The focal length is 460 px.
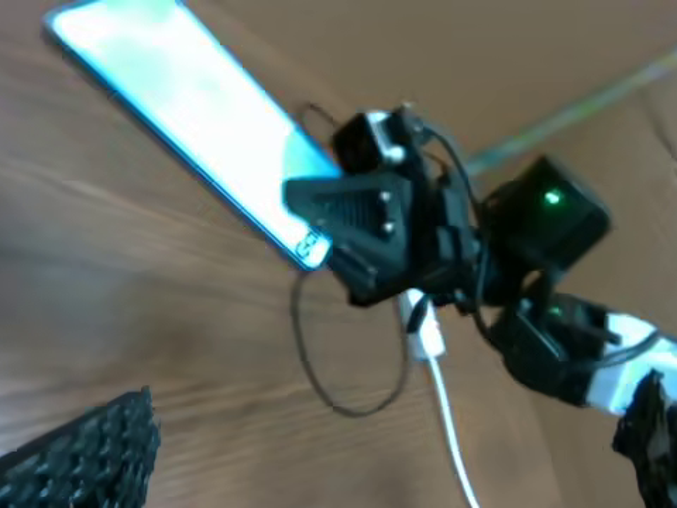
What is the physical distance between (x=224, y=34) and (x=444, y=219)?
1.672 ft

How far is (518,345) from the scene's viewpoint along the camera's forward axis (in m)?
0.309

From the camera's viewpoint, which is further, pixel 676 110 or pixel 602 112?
pixel 602 112

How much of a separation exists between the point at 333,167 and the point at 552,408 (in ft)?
2.822

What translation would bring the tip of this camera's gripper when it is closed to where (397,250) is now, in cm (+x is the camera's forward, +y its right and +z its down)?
(16.2, 2.6, -3.6)

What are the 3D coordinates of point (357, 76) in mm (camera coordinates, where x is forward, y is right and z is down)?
(822, 36, -318)

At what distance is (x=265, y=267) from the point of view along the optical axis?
1.668ft

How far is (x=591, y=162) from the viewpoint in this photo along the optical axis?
97.3cm

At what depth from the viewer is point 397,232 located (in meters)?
0.264

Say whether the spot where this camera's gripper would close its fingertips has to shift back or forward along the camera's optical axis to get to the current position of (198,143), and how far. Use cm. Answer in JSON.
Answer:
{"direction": "forward", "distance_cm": 12.0}

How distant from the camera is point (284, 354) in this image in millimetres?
475

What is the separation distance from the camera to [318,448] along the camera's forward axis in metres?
0.459

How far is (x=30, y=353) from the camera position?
1.028ft

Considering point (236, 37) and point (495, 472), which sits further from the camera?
point (495, 472)

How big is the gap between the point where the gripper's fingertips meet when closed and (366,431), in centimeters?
45.7

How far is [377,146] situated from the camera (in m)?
0.309

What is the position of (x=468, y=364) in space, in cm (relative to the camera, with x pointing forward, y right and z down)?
(78.3, 22.9, 19.3)

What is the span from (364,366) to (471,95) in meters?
0.619

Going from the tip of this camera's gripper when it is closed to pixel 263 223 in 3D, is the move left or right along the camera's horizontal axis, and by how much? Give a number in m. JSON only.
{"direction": "left", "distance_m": 0.043}

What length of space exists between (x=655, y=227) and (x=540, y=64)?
40.0 cm

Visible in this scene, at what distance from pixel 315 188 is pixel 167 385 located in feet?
0.732

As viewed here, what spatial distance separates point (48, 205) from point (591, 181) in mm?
992

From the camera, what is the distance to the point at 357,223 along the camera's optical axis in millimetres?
257

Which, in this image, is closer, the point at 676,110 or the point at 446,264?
the point at 446,264

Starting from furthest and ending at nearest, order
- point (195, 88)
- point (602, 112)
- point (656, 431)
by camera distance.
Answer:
point (602, 112) > point (195, 88) > point (656, 431)

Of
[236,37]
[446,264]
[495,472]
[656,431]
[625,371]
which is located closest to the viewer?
[656,431]

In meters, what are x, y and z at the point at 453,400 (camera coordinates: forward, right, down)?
(0.696, 0.179, 0.226)
